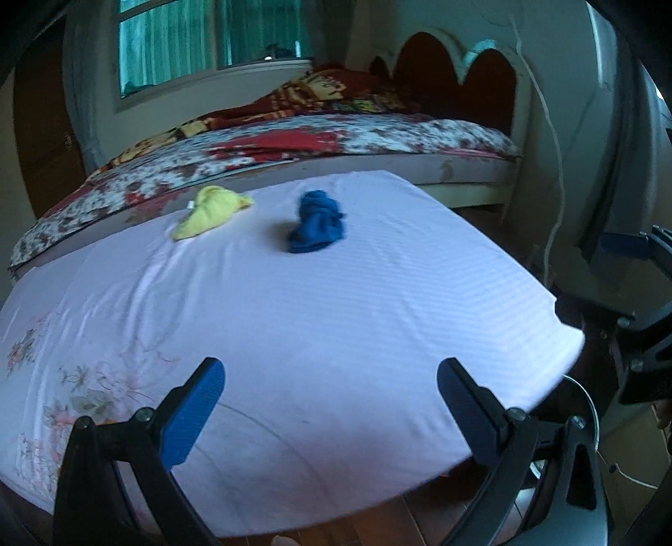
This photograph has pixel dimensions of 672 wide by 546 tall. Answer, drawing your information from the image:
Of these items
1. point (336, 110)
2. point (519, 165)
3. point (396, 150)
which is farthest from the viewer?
point (336, 110)

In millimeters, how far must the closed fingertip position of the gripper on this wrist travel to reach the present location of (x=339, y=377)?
72

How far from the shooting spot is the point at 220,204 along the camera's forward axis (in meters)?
0.37

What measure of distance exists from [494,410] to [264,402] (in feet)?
0.52

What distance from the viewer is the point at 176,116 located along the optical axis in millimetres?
1293

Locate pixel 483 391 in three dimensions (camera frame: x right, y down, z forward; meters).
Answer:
(0.056, 0.038, 0.076)

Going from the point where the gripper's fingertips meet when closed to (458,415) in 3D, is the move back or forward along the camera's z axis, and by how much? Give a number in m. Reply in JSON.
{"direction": "back", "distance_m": 0.046}

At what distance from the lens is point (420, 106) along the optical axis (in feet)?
3.77

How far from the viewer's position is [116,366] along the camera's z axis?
0.19 m

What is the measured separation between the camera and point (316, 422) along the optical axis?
0.541 feet

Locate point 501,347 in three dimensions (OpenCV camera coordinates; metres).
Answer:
(0.159, 0.057, 0.195)

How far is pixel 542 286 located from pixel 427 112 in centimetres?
133.6

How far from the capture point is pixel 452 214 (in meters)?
0.38

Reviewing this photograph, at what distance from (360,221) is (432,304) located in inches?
7.04

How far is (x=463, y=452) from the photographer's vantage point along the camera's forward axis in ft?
0.46

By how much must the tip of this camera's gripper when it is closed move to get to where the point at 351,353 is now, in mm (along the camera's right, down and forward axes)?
(18, 21, 77)

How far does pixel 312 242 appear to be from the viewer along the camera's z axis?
301 mm

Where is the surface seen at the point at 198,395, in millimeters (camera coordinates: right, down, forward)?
(-51, 42, 84)

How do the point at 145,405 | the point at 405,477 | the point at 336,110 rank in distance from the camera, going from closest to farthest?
the point at 405,477 < the point at 145,405 < the point at 336,110

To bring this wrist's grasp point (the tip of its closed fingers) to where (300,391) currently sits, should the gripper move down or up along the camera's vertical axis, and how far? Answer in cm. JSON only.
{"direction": "down", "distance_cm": 4.5}

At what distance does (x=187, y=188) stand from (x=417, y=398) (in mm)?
582

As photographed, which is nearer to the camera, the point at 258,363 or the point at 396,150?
the point at 258,363

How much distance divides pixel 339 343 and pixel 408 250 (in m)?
0.16

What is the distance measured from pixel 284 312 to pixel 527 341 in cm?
24.6

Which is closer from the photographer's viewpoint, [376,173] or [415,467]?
[415,467]

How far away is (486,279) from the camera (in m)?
0.26

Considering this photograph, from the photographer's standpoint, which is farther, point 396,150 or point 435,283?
point 396,150
